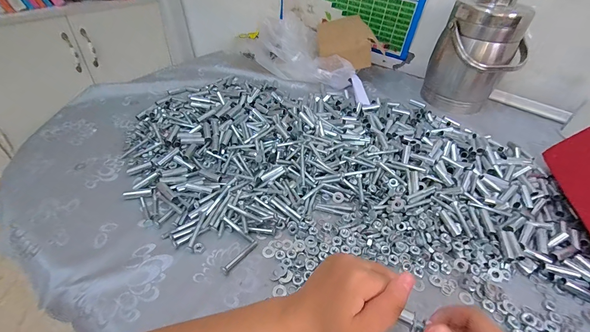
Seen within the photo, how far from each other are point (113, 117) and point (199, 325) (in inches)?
19.42

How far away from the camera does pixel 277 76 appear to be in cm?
72.7

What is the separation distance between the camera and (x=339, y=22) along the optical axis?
2.537ft

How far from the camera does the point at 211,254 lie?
353 millimetres

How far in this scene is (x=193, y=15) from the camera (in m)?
1.378

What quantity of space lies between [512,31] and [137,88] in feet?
2.649

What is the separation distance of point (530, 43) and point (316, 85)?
52.6cm

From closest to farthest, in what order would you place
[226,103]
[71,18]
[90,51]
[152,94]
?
[226,103] → [152,94] → [71,18] → [90,51]

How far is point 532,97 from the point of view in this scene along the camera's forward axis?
707mm

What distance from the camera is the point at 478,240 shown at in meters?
0.374

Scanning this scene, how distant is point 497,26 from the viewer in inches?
22.32

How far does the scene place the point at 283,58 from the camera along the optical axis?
0.745m

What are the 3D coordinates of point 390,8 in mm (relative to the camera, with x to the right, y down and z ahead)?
(269, -444, 789)

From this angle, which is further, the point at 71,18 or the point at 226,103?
the point at 71,18

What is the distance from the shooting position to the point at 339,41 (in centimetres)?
72.0

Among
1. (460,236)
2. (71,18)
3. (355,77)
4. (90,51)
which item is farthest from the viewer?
(90,51)

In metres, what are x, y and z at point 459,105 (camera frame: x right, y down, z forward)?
(0.396, -0.145, 0.674)

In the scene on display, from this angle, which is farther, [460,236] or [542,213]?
[542,213]

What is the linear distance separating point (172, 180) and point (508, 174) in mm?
559

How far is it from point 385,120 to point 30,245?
0.593 m

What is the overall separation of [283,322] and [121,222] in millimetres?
274

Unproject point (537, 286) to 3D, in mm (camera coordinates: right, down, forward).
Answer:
(302, 150, 348)

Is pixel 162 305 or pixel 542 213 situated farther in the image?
pixel 542 213
